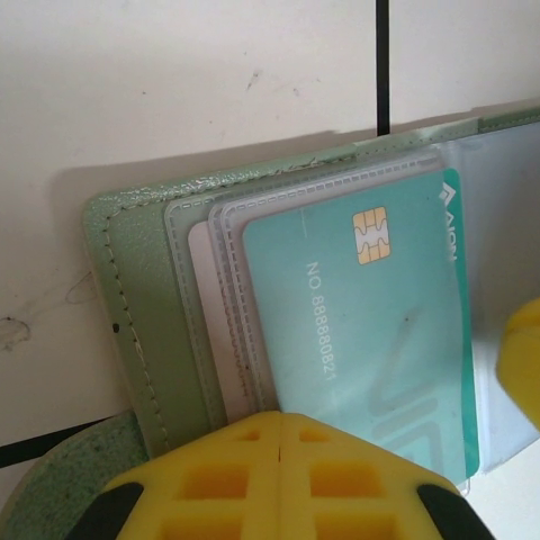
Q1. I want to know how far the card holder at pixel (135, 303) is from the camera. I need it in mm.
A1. 80

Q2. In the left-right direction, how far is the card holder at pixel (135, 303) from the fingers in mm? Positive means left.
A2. 26

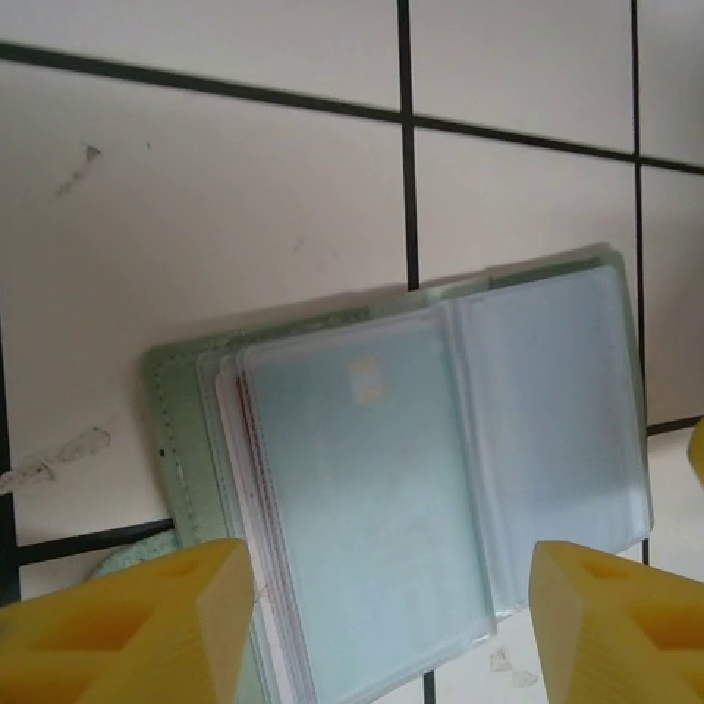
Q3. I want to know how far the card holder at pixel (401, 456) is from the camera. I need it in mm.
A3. 155

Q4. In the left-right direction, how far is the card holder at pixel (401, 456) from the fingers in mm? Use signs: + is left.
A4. -3

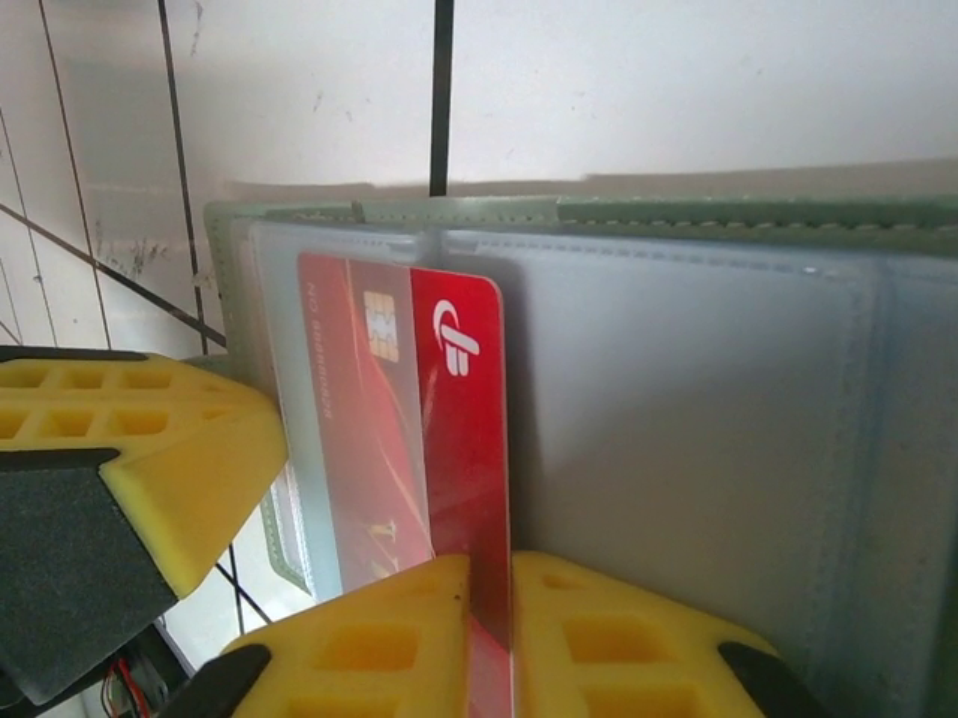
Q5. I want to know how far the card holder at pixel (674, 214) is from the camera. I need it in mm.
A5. 69

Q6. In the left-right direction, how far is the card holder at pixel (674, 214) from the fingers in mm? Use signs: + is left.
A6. -21

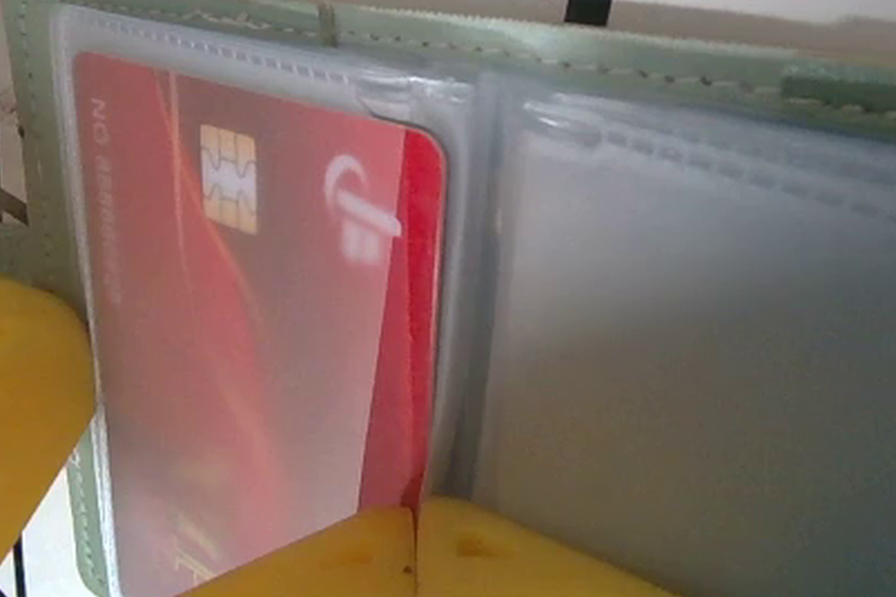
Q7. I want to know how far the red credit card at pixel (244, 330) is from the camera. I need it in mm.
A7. 104

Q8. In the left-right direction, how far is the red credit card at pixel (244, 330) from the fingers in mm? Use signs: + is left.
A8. 20

